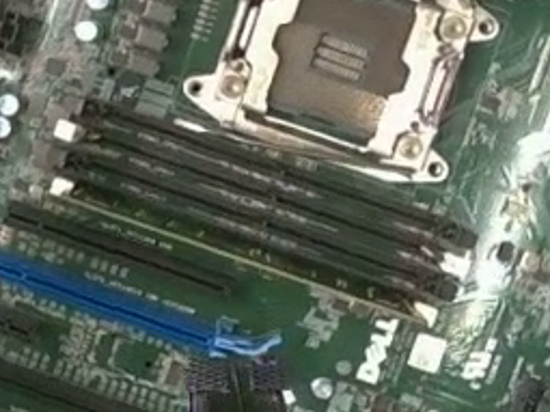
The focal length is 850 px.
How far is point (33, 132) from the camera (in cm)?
32.8
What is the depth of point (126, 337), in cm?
33.0
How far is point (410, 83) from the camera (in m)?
0.315
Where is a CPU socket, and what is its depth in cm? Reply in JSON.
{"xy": [339, 65], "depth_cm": 31.8}
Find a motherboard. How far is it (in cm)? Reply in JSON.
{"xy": [266, 83], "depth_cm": 31.6}
